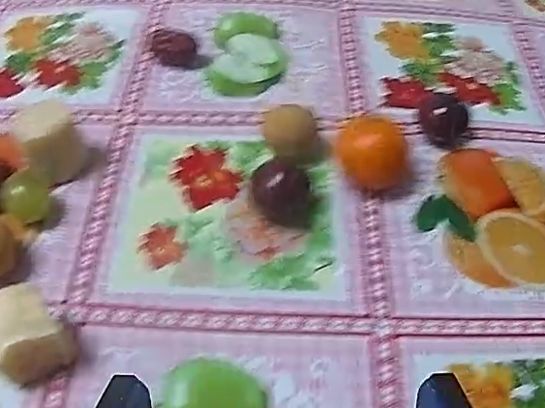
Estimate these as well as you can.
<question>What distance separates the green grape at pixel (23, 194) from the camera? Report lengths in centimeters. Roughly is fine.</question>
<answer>25 centimeters</answer>
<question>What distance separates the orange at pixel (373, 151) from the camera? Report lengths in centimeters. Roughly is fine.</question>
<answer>26 centimeters</answer>
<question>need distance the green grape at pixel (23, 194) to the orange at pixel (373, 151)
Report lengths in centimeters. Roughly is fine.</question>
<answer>16 centimeters</answer>
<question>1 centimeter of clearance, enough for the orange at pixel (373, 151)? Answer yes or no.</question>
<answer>No</answer>
